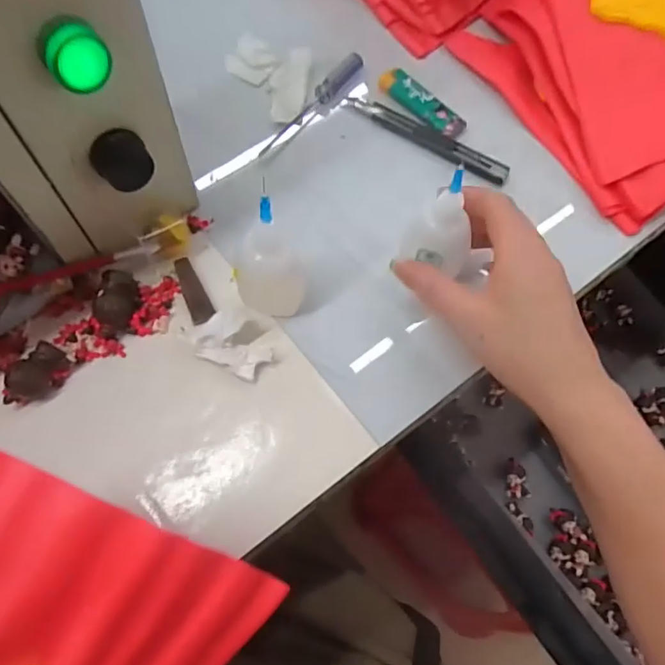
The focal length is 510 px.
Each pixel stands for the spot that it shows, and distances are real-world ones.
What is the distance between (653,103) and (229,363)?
1.187ft

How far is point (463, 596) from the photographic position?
950 millimetres

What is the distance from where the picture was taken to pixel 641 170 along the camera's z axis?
38.8 centimetres

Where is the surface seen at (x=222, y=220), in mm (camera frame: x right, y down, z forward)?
(-83, -82, 389)

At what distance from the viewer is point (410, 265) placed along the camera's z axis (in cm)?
32.0

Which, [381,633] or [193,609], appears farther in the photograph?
[381,633]

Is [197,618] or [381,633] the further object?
[381,633]

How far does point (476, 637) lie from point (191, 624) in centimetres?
89.5

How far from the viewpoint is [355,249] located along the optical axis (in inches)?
15.16

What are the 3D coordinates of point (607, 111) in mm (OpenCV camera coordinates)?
(203, -162, 401)

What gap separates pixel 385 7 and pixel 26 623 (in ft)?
1.680

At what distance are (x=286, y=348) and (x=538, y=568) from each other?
326 millimetres

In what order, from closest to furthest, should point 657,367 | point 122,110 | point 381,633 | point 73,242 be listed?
1. point 122,110
2. point 73,242
3. point 381,633
4. point 657,367

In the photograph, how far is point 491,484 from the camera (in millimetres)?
619

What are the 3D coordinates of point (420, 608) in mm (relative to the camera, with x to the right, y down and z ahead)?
(169, 534, 947)

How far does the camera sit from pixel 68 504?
202 millimetres

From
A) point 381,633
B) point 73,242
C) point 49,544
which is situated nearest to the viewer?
point 49,544

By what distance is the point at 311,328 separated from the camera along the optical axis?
353 mm

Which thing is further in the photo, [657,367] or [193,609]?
[657,367]

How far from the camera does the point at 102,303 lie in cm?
32.5

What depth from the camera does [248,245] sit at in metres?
0.302

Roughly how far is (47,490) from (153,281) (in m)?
0.186

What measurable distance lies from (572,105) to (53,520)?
0.438m
